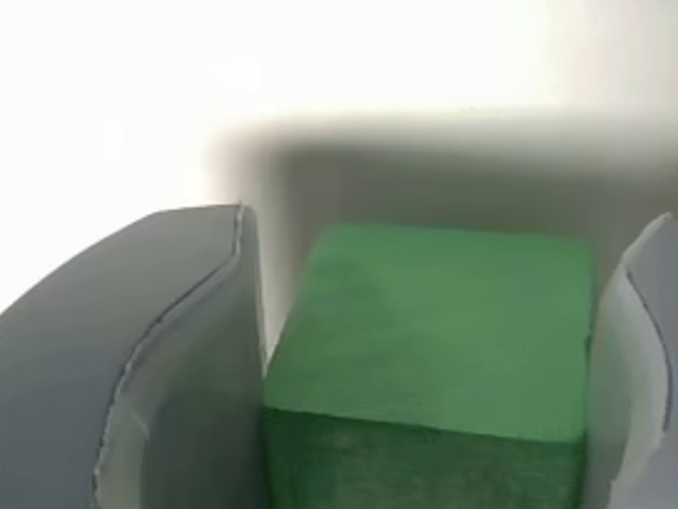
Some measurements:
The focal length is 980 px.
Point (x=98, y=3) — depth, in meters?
0.147 meters or so.

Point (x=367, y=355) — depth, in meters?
0.122 meters or so.

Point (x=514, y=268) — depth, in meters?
0.136 meters or so.

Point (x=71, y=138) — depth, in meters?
0.163 meters or so.

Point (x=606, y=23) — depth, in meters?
0.134 meters or so.

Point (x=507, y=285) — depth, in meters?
0.133 meters or so.

